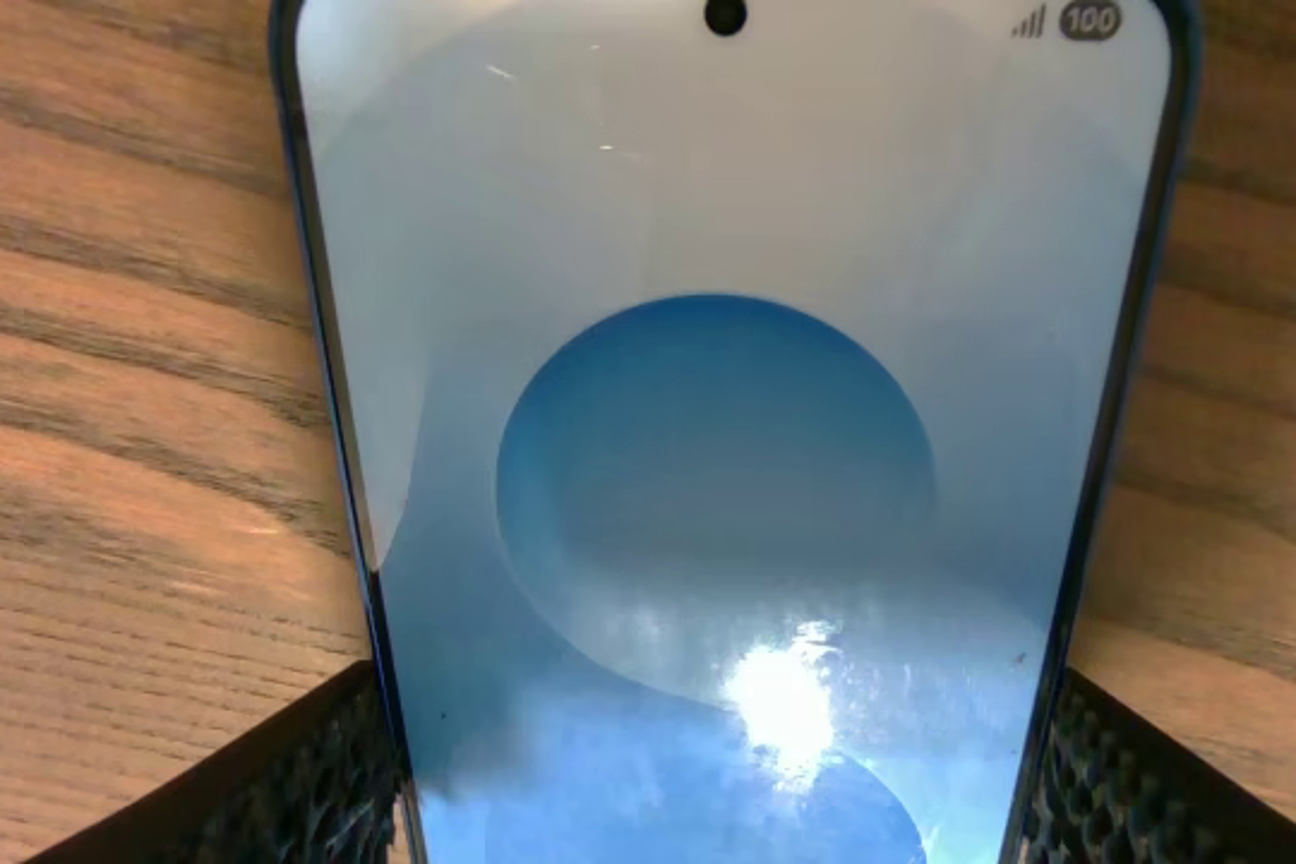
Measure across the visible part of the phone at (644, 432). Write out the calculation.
True span ≈ 7.5 cm
Edge pixels: (339, 432), (1114, 432)
Span in pixels = 1114 - 339 = 775 px
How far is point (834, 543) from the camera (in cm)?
7.9
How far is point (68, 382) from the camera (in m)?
0.08
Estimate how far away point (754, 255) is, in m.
0.07
